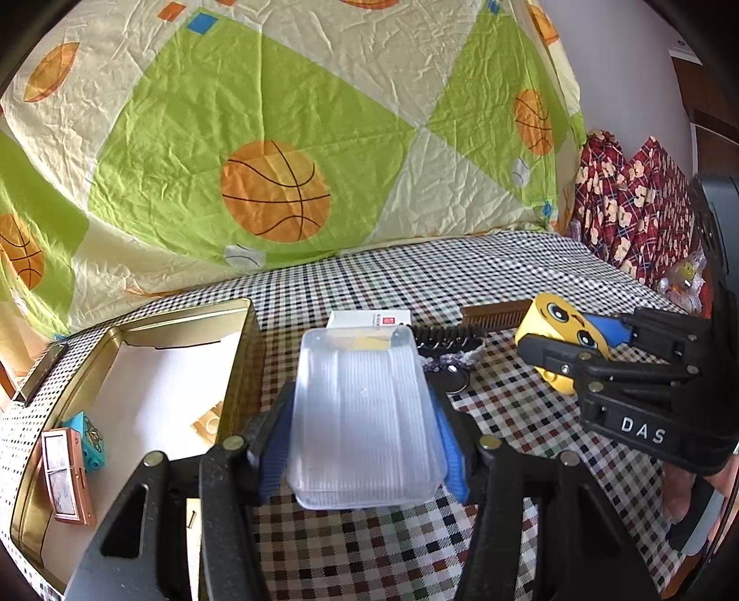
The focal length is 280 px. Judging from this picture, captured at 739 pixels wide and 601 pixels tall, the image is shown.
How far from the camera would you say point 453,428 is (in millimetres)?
83

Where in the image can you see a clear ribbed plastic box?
[363,412]

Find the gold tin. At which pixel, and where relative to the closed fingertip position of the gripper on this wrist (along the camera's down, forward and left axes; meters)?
(250, 324), offset (-0.028, 0.097, 0.094)

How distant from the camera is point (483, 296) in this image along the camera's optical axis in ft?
1.048

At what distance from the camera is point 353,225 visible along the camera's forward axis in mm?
419

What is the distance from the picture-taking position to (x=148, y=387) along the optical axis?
0.698 ft

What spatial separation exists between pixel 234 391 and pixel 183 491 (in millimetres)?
101

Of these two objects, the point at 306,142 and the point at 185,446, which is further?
the point at 306,142

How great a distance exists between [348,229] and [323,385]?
0.353m

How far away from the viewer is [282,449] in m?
0.085

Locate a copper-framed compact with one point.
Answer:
(65, 476)

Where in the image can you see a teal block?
[88,435]

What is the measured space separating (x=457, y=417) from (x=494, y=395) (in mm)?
129

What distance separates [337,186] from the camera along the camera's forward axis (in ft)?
1.244

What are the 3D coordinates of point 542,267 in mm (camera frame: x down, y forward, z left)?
(-75, 372, -284)

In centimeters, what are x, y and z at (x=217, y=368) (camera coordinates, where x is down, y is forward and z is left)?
(4.9, 23.8, 13.5)

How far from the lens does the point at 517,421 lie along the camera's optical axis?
170mm

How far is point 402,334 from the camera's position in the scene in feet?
0.414

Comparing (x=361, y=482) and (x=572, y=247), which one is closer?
(x=361, y=482)

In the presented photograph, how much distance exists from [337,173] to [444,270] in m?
0.209

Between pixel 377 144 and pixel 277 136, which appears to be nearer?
pixel 277 136
